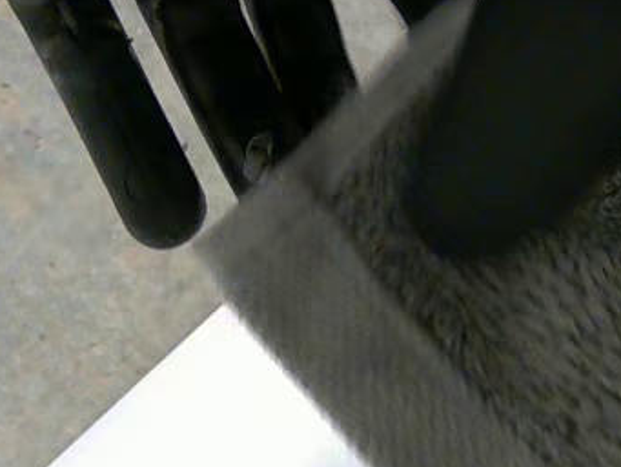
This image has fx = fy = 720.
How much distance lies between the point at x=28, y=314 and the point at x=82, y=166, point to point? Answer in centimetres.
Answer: 10.4 cm
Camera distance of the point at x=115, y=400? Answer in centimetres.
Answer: 51.0 cm
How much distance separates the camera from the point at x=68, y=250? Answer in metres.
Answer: 0.492 m
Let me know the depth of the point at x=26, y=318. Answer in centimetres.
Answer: 49.0 cm
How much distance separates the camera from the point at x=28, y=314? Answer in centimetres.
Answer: 49.1 cm
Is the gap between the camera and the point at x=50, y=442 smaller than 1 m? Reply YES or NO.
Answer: YES
